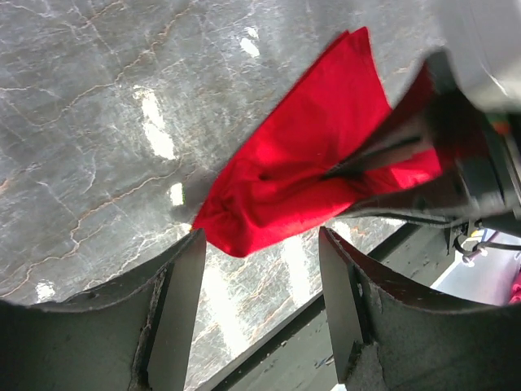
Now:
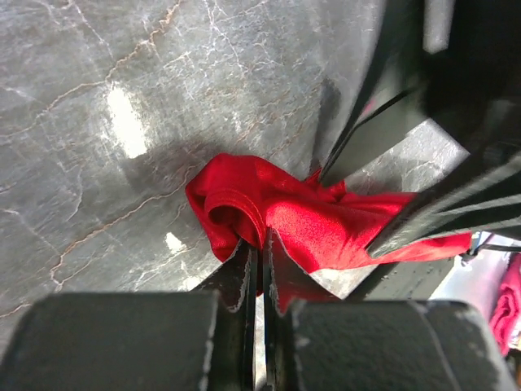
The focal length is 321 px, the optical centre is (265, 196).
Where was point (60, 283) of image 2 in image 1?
[78, 242]
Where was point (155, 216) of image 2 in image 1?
[154, 193]
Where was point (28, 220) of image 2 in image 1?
[54, 190]
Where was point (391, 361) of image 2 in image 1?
on the gripper
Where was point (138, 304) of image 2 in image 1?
on the gripper
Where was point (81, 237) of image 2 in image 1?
[95, 207]
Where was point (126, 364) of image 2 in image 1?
on the gripper
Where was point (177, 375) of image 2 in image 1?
on the gripper
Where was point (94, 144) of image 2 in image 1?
[105, 133]
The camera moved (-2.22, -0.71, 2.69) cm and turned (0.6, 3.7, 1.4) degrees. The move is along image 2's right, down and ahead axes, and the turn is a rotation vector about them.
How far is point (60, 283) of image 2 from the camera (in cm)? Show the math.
In image 1: (78, 242)
Lens distortion: small
Without the rotation = (78, 242) rotated by (-0.6, -3.7, -1.4) degrees = (50, 252)
Parallax in y = 252 - 283 = -31 px
Pixels from centre = 252 - 196 = 56 px
Depth = (focal length × move down - pixels from centre × move ahead) / parallax = (321 × (-0.71) - 56 × 2.69) / (-31) = (-227.91 - 150.64) / (-31) = -378.55 / (-31) = 12.2 cm
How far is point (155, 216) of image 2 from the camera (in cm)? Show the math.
In image 1: (154, 193)
Lens distortion: small
Without the rotation = (154, 193) rotated by (-0.6, -3.7, -1.4) degrees = (130, 199)
Parallax in x = 130 - 155 = -25 px
Pixels from centre = 130 - 265 = -135 px
Depth = (focal length × move right - pixels from centre × move ahead) / parallax = (321 × (-2.22) - (-135) × 2.69) / (-25) = (-712.62 - (-363.15)) / (-25) = -349.47 / (-25) = 14.0 cm
